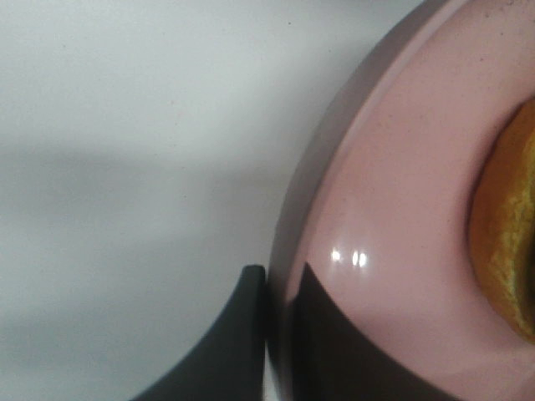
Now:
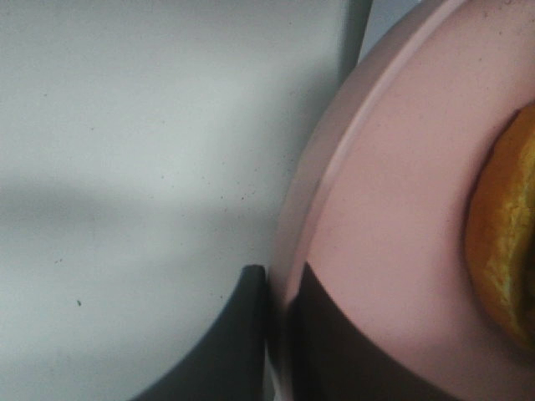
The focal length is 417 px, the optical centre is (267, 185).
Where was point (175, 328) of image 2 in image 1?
hidden
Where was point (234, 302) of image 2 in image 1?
on the gripper
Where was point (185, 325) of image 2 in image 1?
hidden
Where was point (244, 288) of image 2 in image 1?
on the gripper
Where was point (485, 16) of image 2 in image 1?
moved
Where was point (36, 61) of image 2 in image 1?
out of view
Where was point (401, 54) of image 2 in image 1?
moved
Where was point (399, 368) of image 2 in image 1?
on the gripper
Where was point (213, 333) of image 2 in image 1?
on the gripper
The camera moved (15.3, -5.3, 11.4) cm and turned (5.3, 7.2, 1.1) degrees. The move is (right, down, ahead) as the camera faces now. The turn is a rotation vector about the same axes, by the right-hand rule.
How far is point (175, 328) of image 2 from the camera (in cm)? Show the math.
In image 1: hidden, so can't triangulate
Depth by eye ~ 18.6 cm
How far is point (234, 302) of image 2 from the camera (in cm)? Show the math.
In image 1: it moves with the camera, so can't triangulate
Depth by eye ~ 9.2 cm
